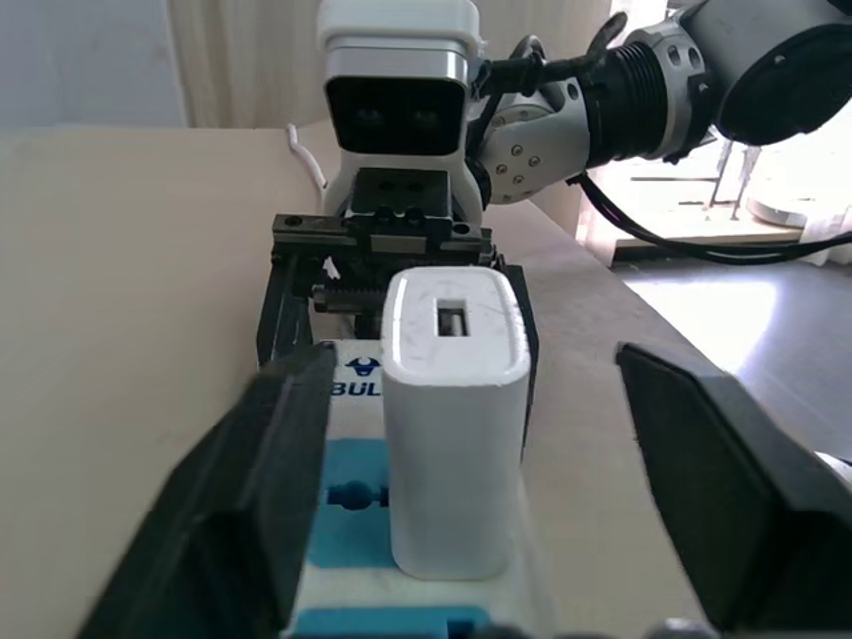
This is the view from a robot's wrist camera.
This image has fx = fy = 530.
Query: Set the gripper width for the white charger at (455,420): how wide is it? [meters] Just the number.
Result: 0.025
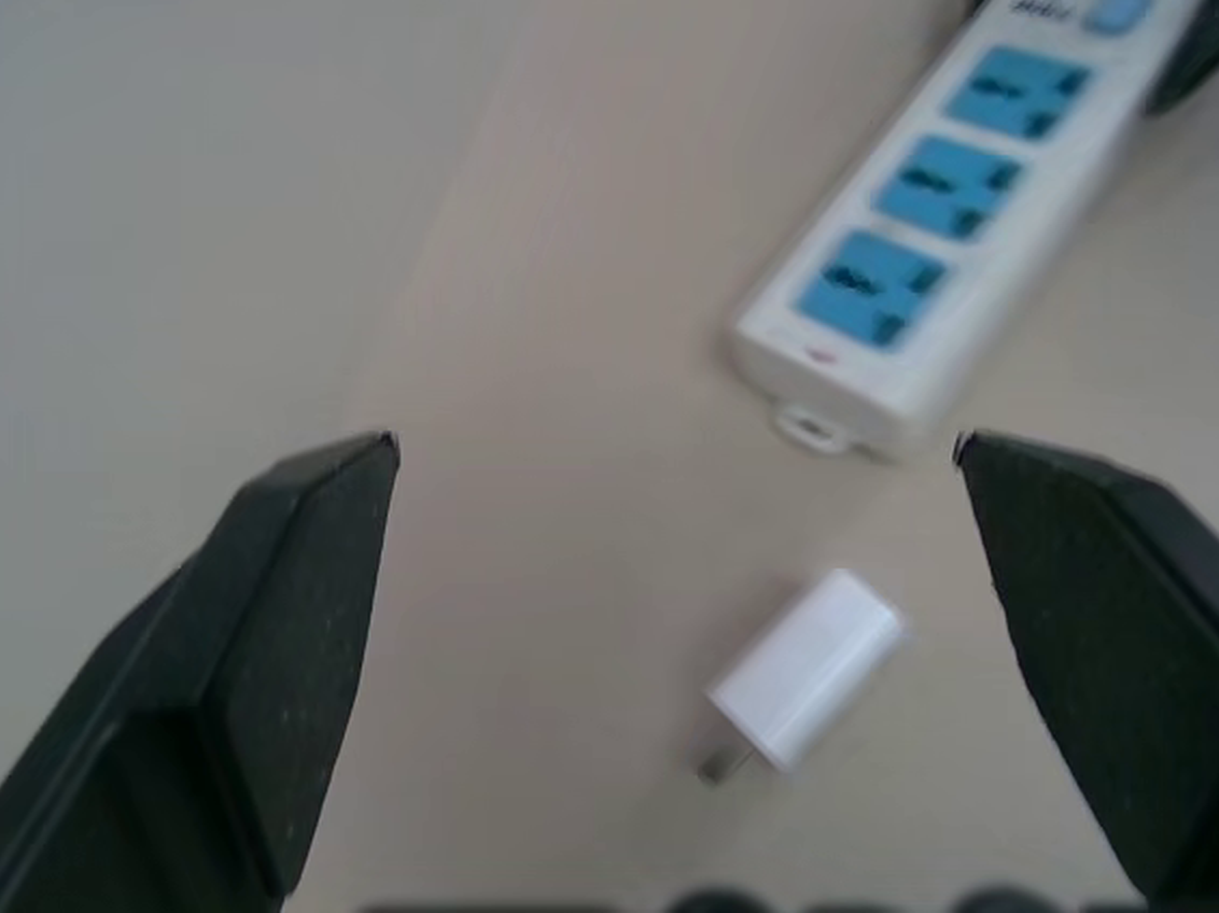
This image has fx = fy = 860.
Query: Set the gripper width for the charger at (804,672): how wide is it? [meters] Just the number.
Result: 0.024
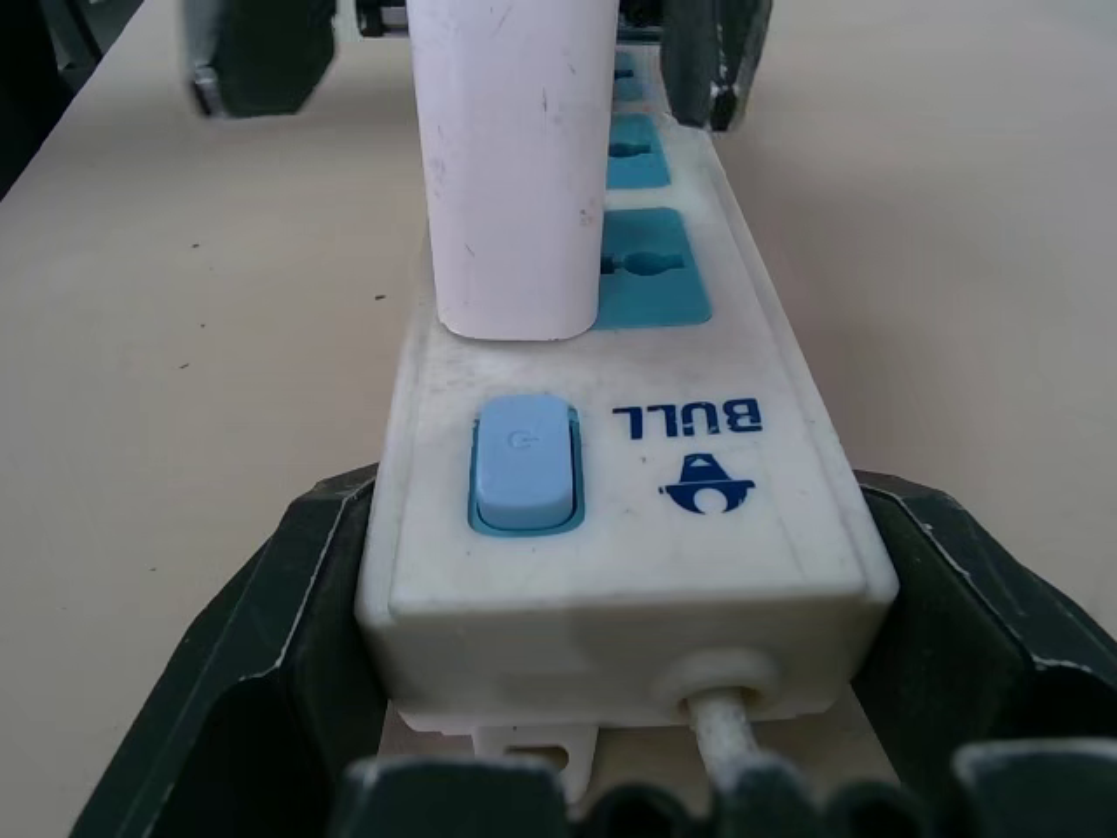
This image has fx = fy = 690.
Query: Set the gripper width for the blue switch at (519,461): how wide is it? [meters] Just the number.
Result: 0.012
